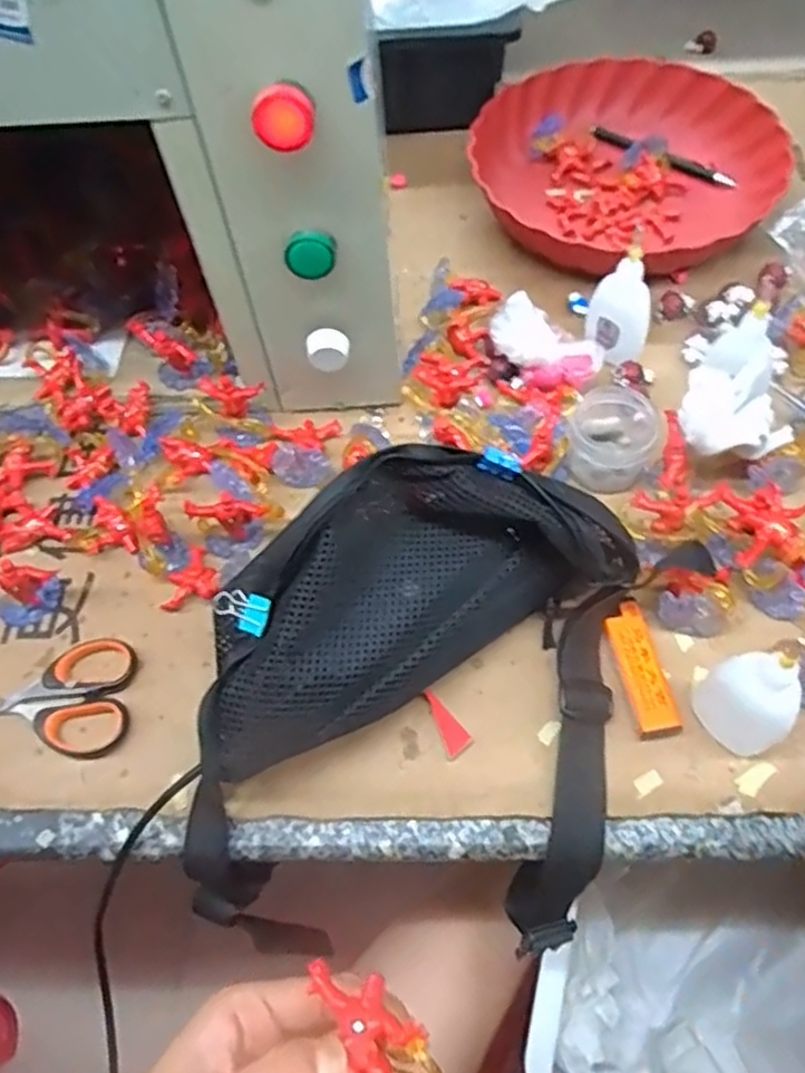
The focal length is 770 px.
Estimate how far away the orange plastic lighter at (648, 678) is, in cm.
42.2
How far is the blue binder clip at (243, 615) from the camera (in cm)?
38.4
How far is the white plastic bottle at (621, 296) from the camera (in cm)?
51.1
